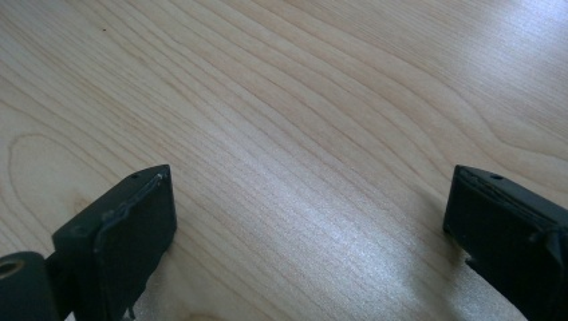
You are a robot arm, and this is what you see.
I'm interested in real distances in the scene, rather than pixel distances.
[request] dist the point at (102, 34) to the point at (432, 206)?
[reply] 16.6 cm
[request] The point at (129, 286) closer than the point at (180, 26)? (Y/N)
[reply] Y
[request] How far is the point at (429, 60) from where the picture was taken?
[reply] 13.3 cm
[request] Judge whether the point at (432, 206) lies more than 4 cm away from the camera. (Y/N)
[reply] Y
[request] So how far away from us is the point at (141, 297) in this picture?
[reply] 8.9 cm
